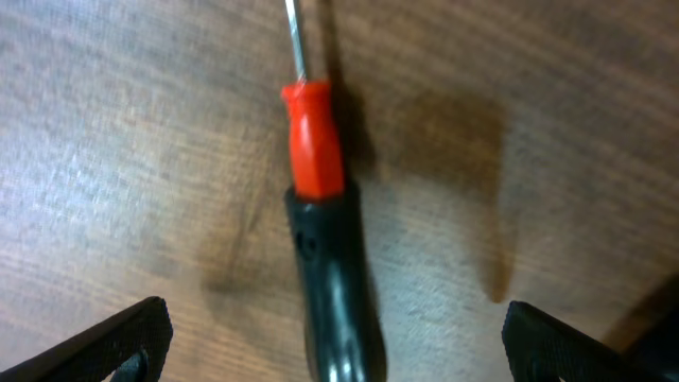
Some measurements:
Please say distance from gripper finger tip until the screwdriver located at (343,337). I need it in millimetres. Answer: 8 mm.
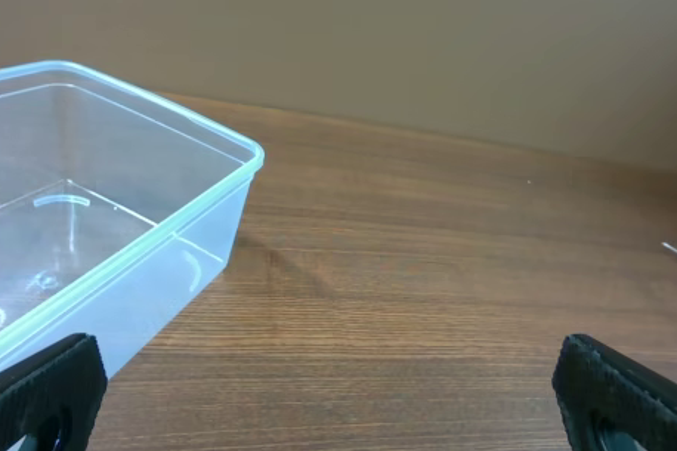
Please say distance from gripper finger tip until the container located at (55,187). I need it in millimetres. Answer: 366 mm.
